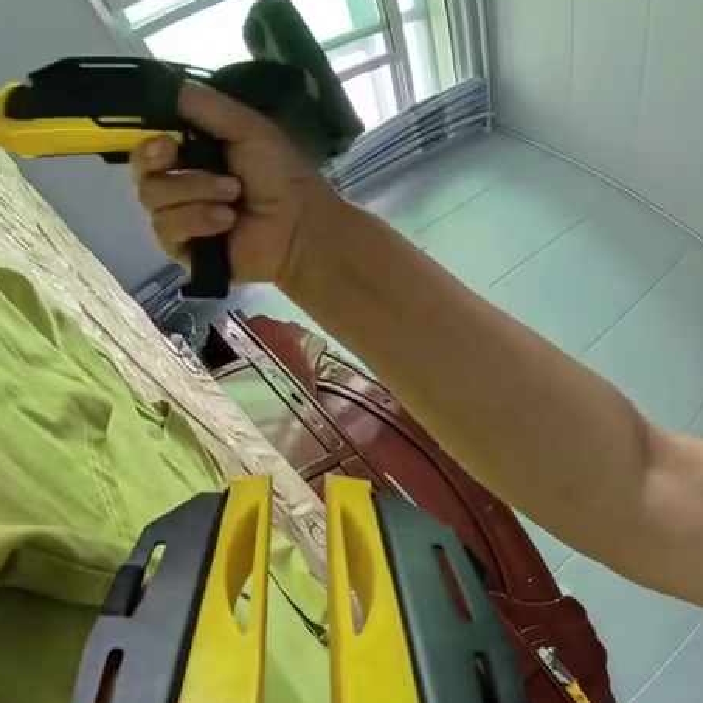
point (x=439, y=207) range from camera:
3.49m
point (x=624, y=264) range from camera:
2.87m
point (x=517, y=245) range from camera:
3.10m
